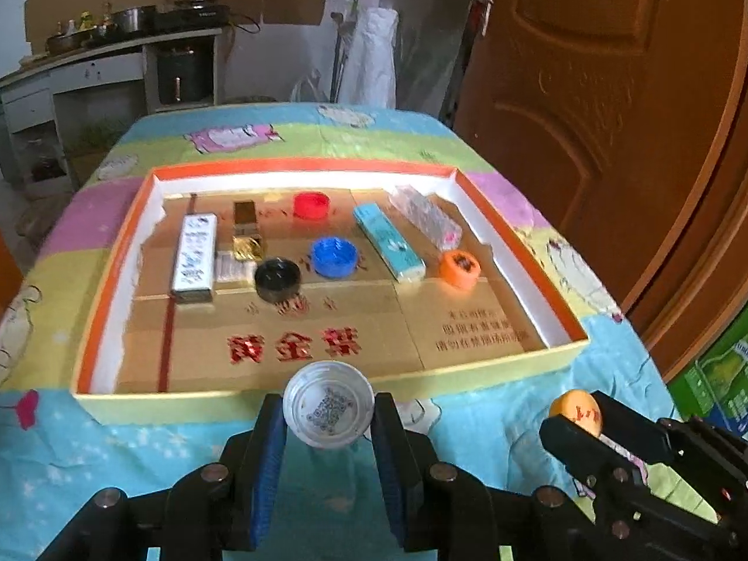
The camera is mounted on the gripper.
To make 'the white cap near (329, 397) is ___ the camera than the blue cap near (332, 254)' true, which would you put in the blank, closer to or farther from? closer to
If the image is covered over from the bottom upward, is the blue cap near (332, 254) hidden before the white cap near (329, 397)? no
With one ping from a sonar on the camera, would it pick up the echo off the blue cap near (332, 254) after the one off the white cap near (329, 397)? yes
